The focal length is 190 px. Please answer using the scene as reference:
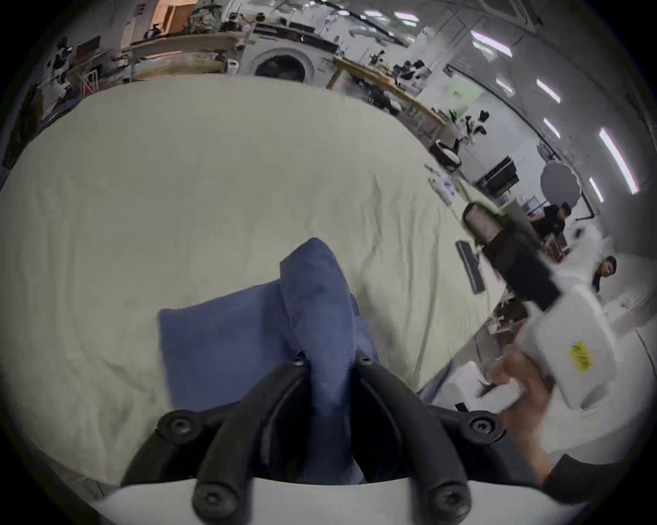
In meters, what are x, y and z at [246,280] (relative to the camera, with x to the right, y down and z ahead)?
(-0.096, 0.020, 0.215)

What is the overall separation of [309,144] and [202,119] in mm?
259

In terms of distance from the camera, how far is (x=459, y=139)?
276.7 cm

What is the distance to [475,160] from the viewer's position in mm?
3106

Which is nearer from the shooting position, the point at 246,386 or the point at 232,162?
the point at 246,386

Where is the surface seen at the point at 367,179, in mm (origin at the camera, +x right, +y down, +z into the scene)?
(88, -191, 416)

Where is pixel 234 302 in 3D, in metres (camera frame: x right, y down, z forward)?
(-0.102, 0.043, 0.193)

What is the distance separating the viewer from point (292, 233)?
0.888 feet

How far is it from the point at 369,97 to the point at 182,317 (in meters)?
5.06

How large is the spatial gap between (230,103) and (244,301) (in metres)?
0.52

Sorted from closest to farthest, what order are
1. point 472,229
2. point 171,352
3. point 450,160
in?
point 171,352 < point 472,229 < point 450,160

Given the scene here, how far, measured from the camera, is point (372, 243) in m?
0.33

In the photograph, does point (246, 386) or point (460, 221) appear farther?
point (460, 221)

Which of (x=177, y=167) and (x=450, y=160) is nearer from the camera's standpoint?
(x=177, y=167)

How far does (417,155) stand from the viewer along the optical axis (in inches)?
28.06

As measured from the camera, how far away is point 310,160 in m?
0.36

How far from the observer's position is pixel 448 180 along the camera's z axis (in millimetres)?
714

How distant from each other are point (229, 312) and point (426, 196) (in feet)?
1.94

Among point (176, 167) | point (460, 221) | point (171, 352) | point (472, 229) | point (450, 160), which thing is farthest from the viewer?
point (450, 160)

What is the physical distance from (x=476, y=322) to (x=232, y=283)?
524 mm

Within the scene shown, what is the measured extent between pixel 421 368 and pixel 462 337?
15.9cm

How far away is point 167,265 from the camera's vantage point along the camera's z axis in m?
0.18

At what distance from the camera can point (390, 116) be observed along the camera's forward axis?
37.12 inches
